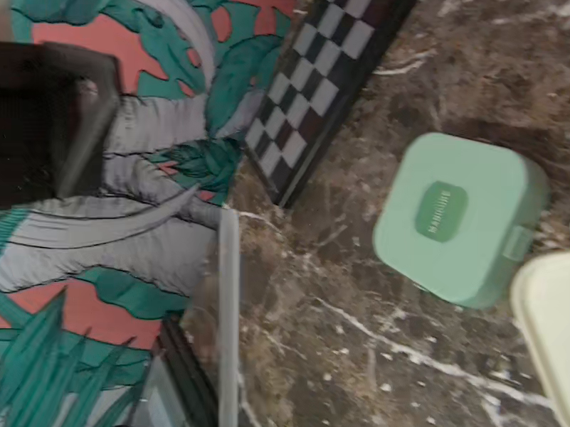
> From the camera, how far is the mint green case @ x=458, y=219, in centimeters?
It's about 34.0 centimeters away.
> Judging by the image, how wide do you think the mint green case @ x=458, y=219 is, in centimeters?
10.8 centimeters or so.
